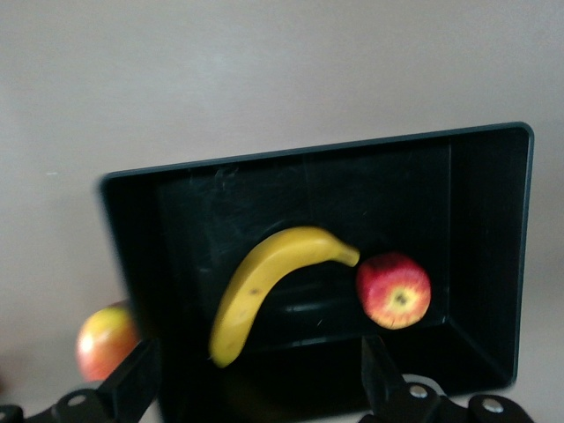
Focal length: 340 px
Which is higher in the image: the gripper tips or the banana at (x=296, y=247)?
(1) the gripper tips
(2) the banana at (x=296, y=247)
(2)
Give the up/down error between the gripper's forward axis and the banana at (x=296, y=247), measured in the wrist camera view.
1.8 cm up.
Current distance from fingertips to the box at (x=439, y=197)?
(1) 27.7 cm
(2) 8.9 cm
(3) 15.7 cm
(1)
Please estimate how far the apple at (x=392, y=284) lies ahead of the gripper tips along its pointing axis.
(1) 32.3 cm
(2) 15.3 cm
(2)
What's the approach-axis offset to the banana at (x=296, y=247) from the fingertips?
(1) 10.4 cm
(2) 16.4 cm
(2)
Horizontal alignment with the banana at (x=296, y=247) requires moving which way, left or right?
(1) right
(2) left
(1)
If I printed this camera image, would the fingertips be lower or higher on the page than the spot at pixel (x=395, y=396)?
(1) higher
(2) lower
(1)
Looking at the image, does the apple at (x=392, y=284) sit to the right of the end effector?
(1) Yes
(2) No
(1)
